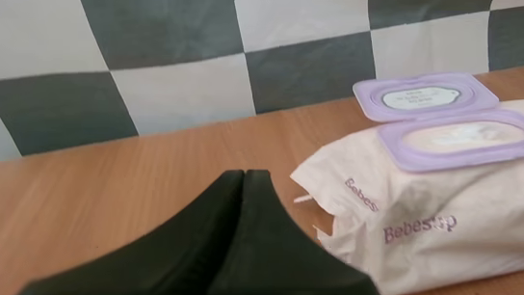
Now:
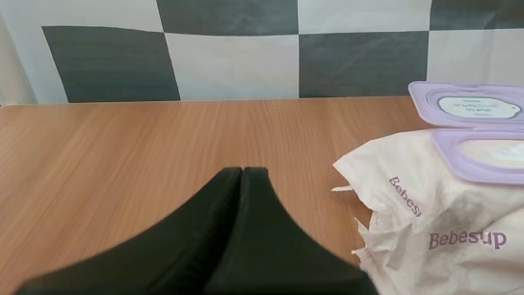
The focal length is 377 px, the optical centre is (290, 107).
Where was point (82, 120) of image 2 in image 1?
[36, 172]
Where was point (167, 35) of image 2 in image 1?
[113, 72]
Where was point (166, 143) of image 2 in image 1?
[125, 181]
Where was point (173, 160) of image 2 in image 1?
[135, 198]
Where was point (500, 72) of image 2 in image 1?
[444, 59]
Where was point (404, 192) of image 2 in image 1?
[359, 192]
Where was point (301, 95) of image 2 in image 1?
[258, 112]
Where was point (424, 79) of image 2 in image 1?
[372, 78]
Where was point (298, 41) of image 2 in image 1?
[245, 60]
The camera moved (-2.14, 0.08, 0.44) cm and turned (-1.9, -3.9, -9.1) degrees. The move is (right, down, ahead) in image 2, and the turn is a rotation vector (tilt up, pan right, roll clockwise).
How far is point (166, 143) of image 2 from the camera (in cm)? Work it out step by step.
In image 1: (125, 181)
Lens distortion: small
Without the rotation = (125, 181) rotated by (1.9, 3.9, 9.1) degrees = (147, 142)
Disparity in x = 147 − 166 = -19 px
Pixels from centre = 147 − 290 = -143 px
Depth = (focal length × move right − pixels from centre × move ahead) ÷ disparity = (377 × (-2.14) − (-143) × 0.44) ÷ (-19) = (-806.78 − (-62.92)) ÷ (-19) = -743.86 ÷ (-19) = 39.2 cm
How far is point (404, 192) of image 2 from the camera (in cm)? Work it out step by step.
In image 1: (359, 192)
Lens distortion: small
Without the rotation = (359, 192) rotated by (1.9, 3.9, 9.1) degrees = (372, 192)
Disparity in x = 372 − 404 = -32 px
Pixels from centre = 372 − 290 = 82 px
Depth = (focal length × move right − pixels from centre × move ahead) ÷ disparity = (377 × (-2.14) − 82 × 0.44) ÷ (-32) = (-806.78 − 36.08) ÷ (-32) = -842.86 ÷ (-32) = 26.3 cm
